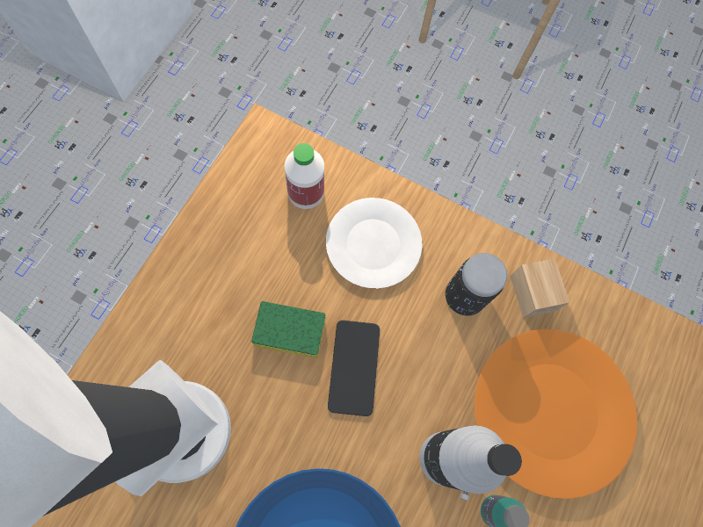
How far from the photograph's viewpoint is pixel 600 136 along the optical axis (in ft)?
7.03

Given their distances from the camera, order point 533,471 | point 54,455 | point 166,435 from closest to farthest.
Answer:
point 54,455 → point 166,435 → point 533,471

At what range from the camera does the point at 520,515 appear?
2.467 feet

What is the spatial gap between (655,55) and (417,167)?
1072mm

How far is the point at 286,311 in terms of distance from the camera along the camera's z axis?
2.906 feet

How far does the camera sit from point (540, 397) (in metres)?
0.89

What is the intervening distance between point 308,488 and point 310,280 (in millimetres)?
311

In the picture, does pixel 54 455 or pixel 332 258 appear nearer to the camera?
pixel 54 455

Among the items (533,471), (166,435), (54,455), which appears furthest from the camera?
(533,471)

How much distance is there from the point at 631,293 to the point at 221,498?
71.3 centimetres

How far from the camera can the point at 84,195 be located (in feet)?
6.46

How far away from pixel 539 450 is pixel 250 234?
1.829 ft

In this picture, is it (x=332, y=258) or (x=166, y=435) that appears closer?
(x=166, y=435)

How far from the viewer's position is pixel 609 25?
2.30 m

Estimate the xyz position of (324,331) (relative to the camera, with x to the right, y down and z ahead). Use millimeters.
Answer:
(-42, 106, 913)

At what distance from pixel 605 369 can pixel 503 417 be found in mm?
177

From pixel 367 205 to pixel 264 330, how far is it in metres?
0.27

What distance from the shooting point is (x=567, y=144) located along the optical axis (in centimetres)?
212.4

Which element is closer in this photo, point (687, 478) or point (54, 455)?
point (54, 455)

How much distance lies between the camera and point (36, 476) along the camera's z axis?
201 mm

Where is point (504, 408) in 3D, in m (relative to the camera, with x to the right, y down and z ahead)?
(0.232, 0.220, 0.885)

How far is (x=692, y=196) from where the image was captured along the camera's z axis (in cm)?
208.3

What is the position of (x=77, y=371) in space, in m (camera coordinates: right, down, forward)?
(-0.409, 0.162, 0.875)
